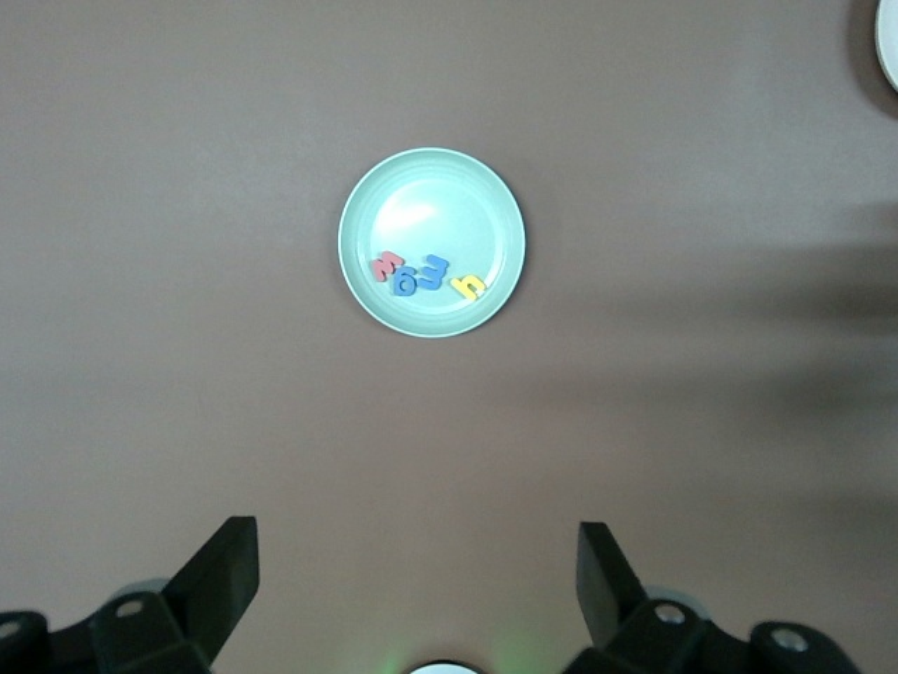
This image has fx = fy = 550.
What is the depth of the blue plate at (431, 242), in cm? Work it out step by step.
Actual span ~ 20.0 cm
Edge pixels: (431, 148), (431, 337)
Span in the image = 337 - 148 = 189 px
Distance from the camera = focal length * actual span / span in the image = 550 * 20.0 / 189 = 58.2 cm
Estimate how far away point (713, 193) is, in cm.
58.4
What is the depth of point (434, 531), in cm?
67.3
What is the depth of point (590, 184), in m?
0.586
